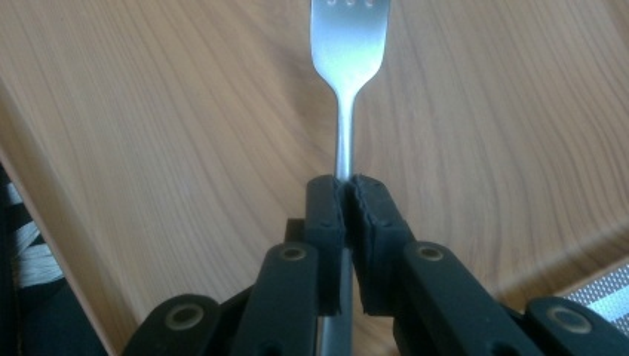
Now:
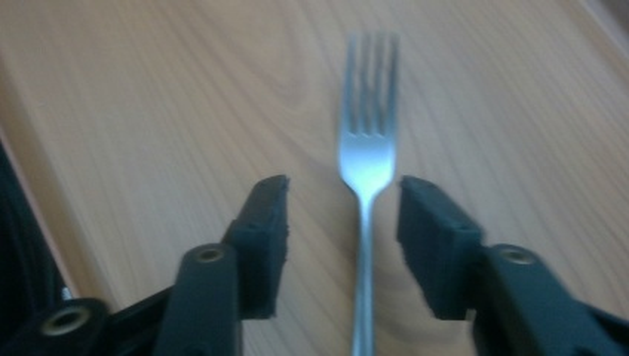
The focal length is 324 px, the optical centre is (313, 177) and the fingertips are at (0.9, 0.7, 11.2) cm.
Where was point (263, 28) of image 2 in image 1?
out of view
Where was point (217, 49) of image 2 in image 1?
out of view
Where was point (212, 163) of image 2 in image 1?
[162, 37]
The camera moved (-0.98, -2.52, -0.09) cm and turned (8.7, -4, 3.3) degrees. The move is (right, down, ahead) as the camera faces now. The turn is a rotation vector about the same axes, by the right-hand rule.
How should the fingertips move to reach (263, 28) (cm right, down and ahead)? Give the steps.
In image 1: out of view, so can't triangulate
Estimated depth ≈ 15.0 cm
Right of the camera = (x - centre x) · depth / focal length = (263 - 313) · 15.0 / 324 = -2.3 cm
Down from the camera = (y - centre y) · depth / focal length = (28 - 177) · 15.0 / 324 = -6.9 cm
Offset = (right, down, depth) - fingertips = (-2.3, -6.9, 15.0) - (0.9, 0.7, 11.2) = (-3.2, -7.6, 3.8) cm
Between the fingers? no
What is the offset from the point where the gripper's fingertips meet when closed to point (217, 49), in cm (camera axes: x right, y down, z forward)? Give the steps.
In image 1: out of view, so can't triangulate
Estimated depth ≈ 15.0 cm
Right of the camera = (x - centre x) · depth / focal length = (217 - 313) · 15.0 / 324 = -4.4 cm
Down from the camera = (y - centre y) · depth / focal length = (49 - 177) · 15.0 / 324 = -5.9 cm
Offset = (right, down, depth) - fingertips = (-4.4, -5.9, 15.0) - (0.9, 0.7, 11.2) = (-5.3, -6.6, 3.8) cm
Between the fingers? no
